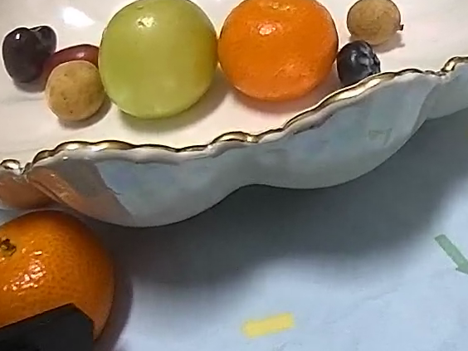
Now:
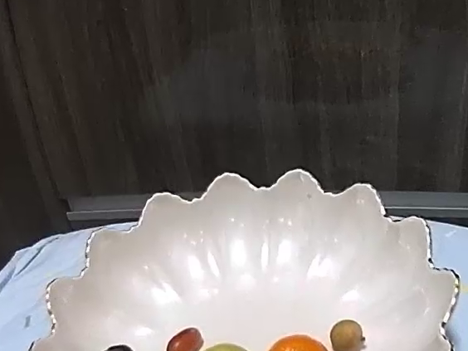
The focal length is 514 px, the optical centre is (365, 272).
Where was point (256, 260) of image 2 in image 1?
out of view
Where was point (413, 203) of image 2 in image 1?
out of view
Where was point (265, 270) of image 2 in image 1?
out of view
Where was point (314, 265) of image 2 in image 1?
out of view
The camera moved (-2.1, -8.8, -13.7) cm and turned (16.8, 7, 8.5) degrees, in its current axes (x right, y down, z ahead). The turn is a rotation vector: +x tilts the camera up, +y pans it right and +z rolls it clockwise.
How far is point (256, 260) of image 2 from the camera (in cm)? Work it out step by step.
Same point in image 1: out of view, so can't triangulate
Depth ≈ 42.5 cm
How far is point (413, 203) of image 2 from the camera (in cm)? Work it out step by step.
Same point in image 1: out of view, so can't triangulate
Depth ≈ 63.5 cm
